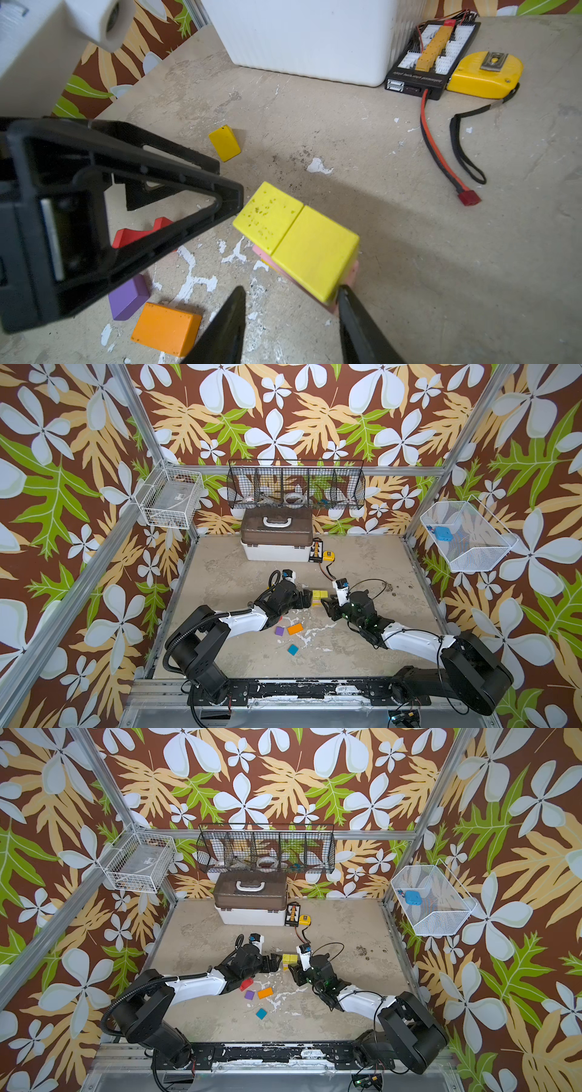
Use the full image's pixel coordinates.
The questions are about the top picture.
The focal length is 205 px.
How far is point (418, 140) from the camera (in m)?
0.228
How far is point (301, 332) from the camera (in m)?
0.166
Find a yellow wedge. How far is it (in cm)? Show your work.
Location: (224, 146)
Endpoints: (215, 148), (235, 138)
Size in pixels = √((235 - 215)² + (148 - 138)²) = 22 px
Physical size ≈ 3.2 cm
Distance = focal length × physical size / size in pixels = 205 × 3.2 / 22 = 29.8 cm
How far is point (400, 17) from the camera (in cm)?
22.8
